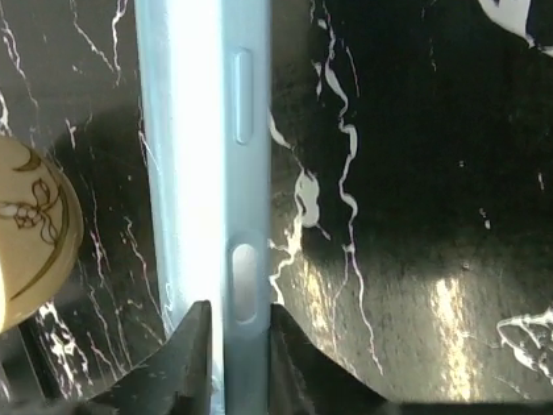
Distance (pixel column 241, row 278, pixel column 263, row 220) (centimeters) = 1.5
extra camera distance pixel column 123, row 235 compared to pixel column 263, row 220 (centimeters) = 15.8
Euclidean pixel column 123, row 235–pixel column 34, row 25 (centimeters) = 12.5
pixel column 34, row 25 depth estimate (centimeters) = 28.2
